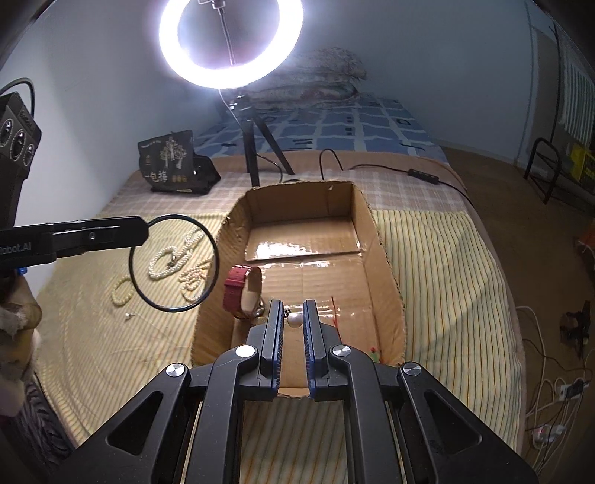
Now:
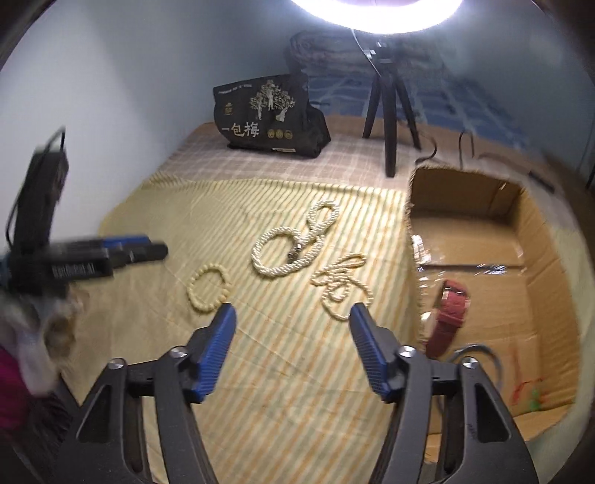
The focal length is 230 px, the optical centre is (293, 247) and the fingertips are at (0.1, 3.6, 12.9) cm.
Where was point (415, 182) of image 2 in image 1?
[250, 201]
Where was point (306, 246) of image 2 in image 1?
[180, 257]
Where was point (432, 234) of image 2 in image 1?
[270, 237]
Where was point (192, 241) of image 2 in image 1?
[117, 263]
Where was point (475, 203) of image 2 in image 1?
[315, 207]
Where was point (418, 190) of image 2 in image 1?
[257, 206]
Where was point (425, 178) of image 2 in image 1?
[258, 196]
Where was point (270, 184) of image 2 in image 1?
[169, 218]
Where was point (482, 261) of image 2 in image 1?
[315, 251]
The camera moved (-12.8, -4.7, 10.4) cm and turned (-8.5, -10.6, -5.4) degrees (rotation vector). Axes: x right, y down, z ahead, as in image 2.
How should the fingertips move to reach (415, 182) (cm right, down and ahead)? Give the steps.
Match in image 1: (250, 201)
Lens distortion: too large to triangulate
Estimated depth: about 21.6 cm
Right of the camera: about 13.3 cm
Down from the camera: about -7.0 cm
Offset = (right, down, depth) - fingertips = (13.3, -7.0, 21.6) - (0.1, 3.6, 12.9) = (13.2, -10.6, 8.7) cm
Between the fingers? no
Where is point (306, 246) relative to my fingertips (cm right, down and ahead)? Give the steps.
Match in image 1: (180, 257)
Lens distortion: too large to triangulate
Estimated depth: about 25.9 cm
Right of the camera = (x - centre x) * depth / focal length = (306 - 293) * 25.9 / 230 = 1.5 cm
Down from the camera = (y - centre y) * depth / focal length = (246 - 247) * 25.9 / 230 = -0.1 cm
Offset = (right, down, depth) - fingertips = (1.5, -0.1, 25.9) - (0.1, 3.6, 12.9) = (1.4, -3.7, 13.0) cm
Between the fingers? no
